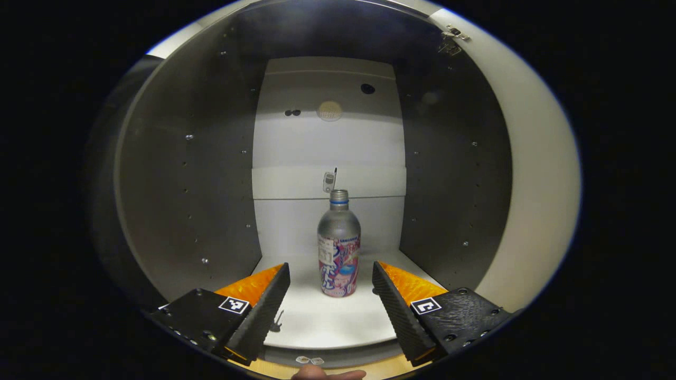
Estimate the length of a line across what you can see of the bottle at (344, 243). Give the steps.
Real size ≈ 5.6 cm
Opposite edges: (317, 243), (360, 243)
Size in the image = 360 − 317 = 43 px
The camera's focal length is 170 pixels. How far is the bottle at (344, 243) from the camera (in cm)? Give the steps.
Depth = focal length × real size / size in the image = 170 × 5.6 / 43 = 22.1 cm
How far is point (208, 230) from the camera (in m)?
0.161
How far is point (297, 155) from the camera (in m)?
0.330
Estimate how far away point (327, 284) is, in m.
0.219
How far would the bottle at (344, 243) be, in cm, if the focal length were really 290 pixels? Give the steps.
Depth = focal length × real size / size in the image = 290 × 5.6 / 43 = 37.8 cm
